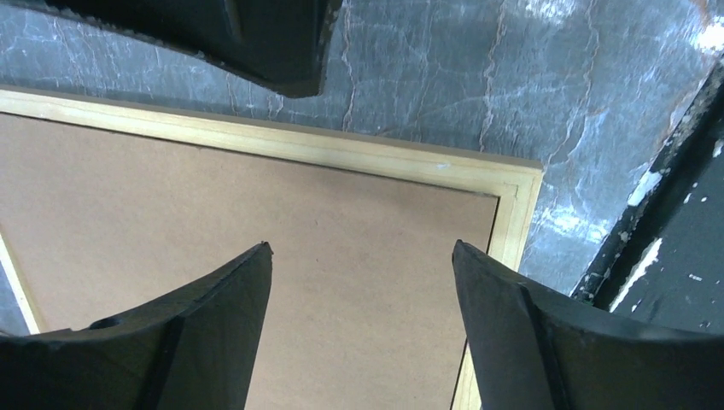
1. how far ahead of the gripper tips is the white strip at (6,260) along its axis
~3.6 inches
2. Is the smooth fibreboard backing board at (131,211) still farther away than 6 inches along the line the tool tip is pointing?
no
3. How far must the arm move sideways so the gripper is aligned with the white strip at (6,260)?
left by 12.5 inches
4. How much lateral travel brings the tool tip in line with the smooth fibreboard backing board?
left by 6.2 inches
